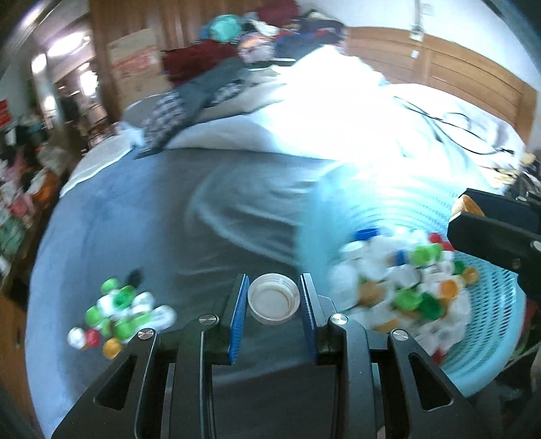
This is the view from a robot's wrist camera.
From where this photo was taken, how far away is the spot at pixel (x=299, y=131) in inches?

20.5 in

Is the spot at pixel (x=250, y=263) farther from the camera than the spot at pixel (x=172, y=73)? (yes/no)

no

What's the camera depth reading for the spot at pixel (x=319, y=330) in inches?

2.9 in

